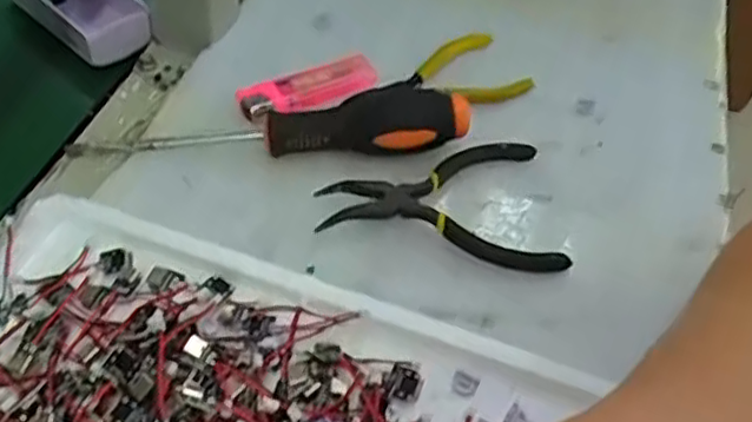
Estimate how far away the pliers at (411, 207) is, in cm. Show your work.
Edges: (316, 226), (572, 264)
Actual size across the line of sight ≈ 12.8 cm
Size in pixels = √((572 - 316)² + (264 - 226)²) = 259 px
Focal length ≈ 750 px
Depth = focal length × actual size / size in pixels = 750 × 12.8 / 259 = 37.1 cm
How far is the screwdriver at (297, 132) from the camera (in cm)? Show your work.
Edges: (64, 150), (469, 114)
Actual size across the line of sight ≈ 20.7 cm
Size in pixels = √((469 - 64)² + (150 - 114)²) = 407 px
Depth = focal length × actual size / size in pixels = 750 × 20.7 / 407 = 38.1 cm
